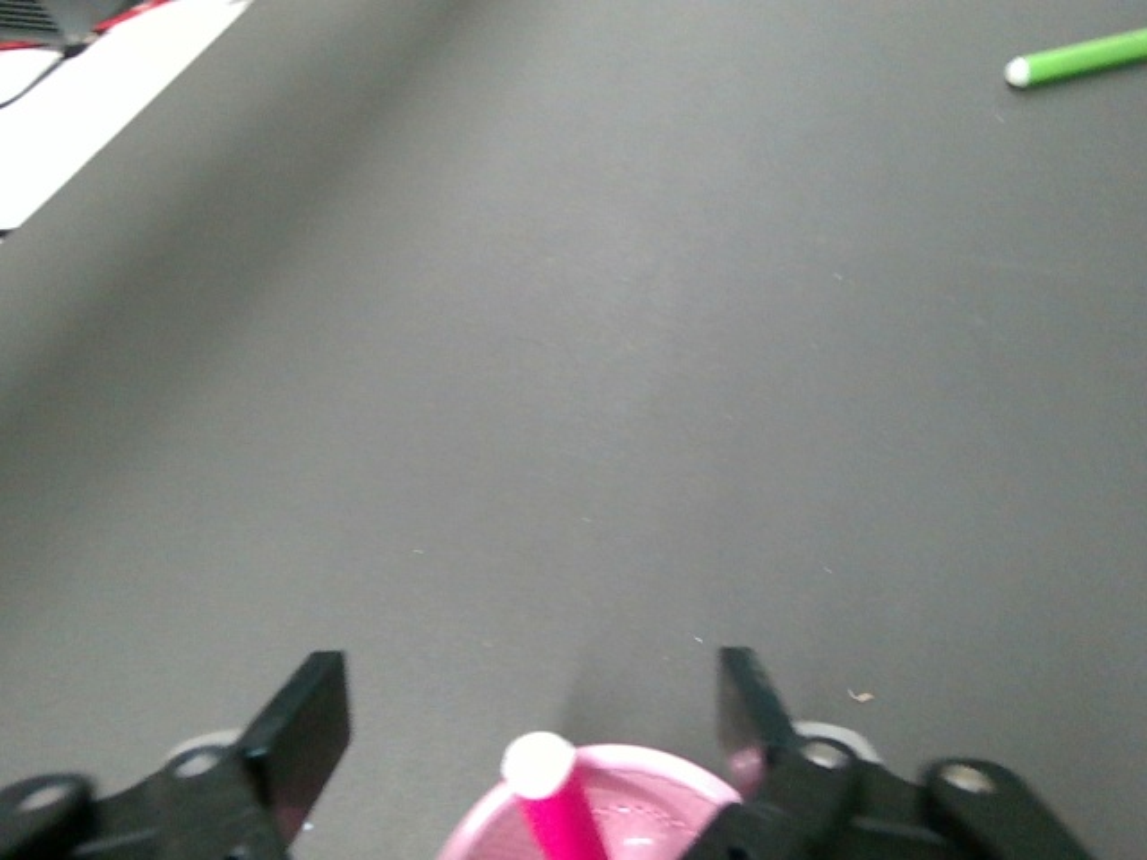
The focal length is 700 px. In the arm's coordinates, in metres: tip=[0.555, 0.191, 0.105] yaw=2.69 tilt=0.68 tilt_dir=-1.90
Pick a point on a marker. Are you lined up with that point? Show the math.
Marker: pixel (558, 816)
Going straight down, the gripper lands at: (583, 768)
Error right in the picture ≈ 0.004 m
Error up in the picture ≈ -0.024 m
Picture right, in the arm's axes = (cos(yaw), sin(yaw)) = (cos(2.69), sin(2.69)) = (-0.900, 0.436)
Picture up, in the arm's axes = (-sin(yaw), cos(yaw)) = (-0.436, -0.900)
Move = error right · picture right + error up · picture up = 0.004 · (-0.900, 0.436) + (-0.024) · (-0.436, -0.900) = (0.007, 0.023) m
New position = tip + move = (0.555, 0.191) + (0.007, 0.023) = (0.562, 0.214) m
Distance to move = √(0.007² + 0.023²) = 0.024 m
Lined up (within 0.02 m)? 0.024 ≥ 0.02, so no
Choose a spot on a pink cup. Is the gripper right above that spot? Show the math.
Pink cup: pixel (637, 805)
Going straight down, the gripper lands at: (583, 768)
Error right in the picture ≈ 0.021 m
Error up in the picture ≈ -0.019 m
Picture right, in the arm's axes = (cos(yaw), sin(yaw)) = (cos(2.69), sin(2.69)) = (-0.900, 0.436)
Picture up, in the arm's axes = (-sin(yaw), cos(yaw)) = (-0.436, -0.900)
Move = error right · picture right + error up · picture up = 0.021 · (-0.900, 0.436) + (-0.019) · (-0.436, -0.900) = (-0.011, 0.026) m
New position = tip + move = (0.555, 0.191) + (-0.011, 0.026) = (0.544, 0.217) m
Distance to move = √((-0.011)² + 0.026²) = 0.028 m
Lined up (within 0.02 m)? 0.028 ≥ 0.02, so no
